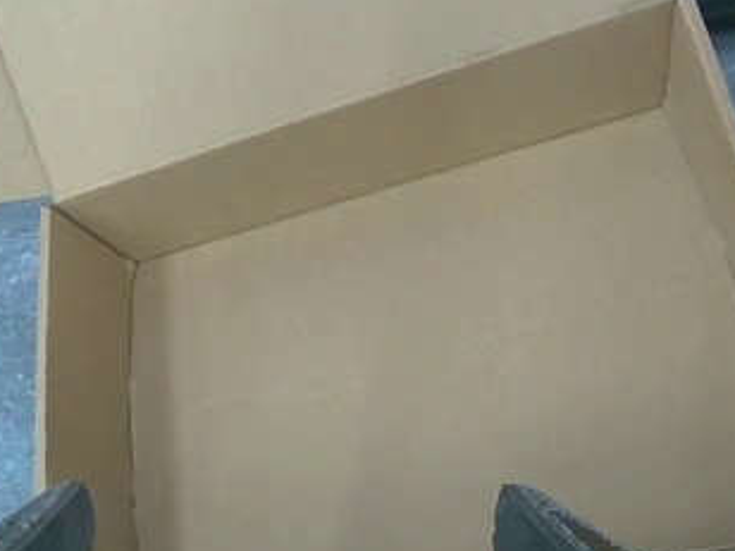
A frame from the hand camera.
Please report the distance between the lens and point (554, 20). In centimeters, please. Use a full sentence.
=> The distance between the lens and point (554, 20) is 34.0 cm.
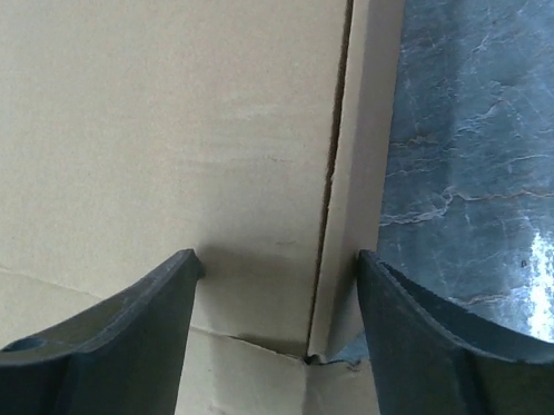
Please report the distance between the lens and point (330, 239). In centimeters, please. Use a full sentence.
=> The distance between the lens and point (330, 239) is 12.9 cm.
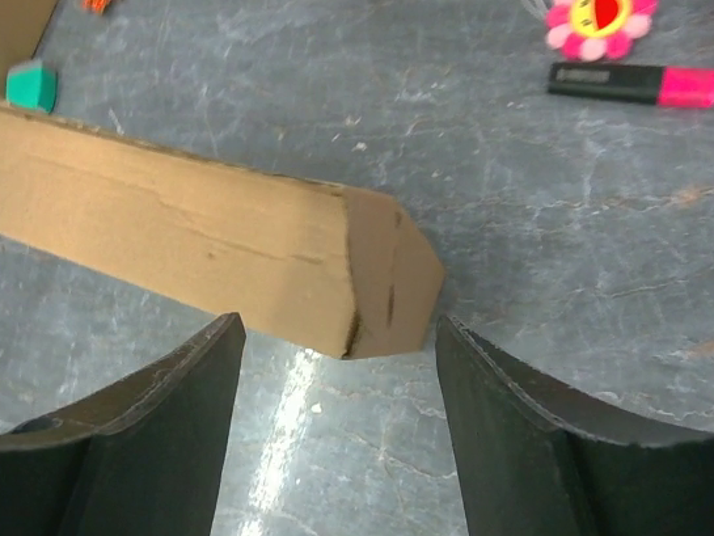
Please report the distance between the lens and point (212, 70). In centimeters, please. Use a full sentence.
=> The distance between the lens and point (212, 70) is 45.5 cm.
